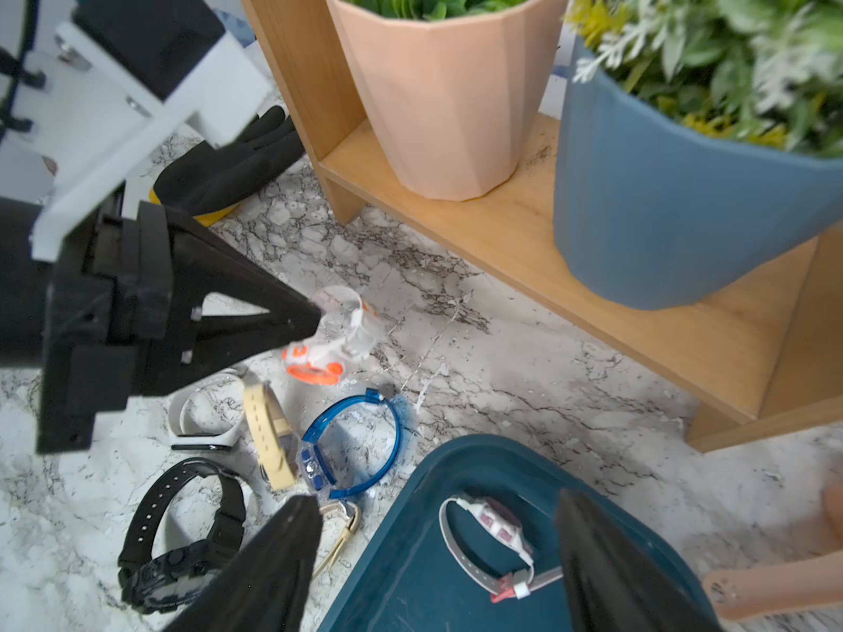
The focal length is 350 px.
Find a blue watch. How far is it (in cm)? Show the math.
Location: (313, 466)
Edge pixels: (304, 477), (399, 414)
Apparent span = sqrt((399 - 304)**2 + (477 - 414)**2) = 114 px
Real span ~ 8.1 cm
Depth = focal length * real span / apparent span = 350 * 8.1 / 114 = 24.9 cm
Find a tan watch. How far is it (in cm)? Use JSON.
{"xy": [264, 413], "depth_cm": 22.3}
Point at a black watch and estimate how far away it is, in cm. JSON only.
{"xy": [162, 582], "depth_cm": 20.3}
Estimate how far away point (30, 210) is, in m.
0.113
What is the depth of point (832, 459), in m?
0.243
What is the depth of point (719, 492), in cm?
24.1
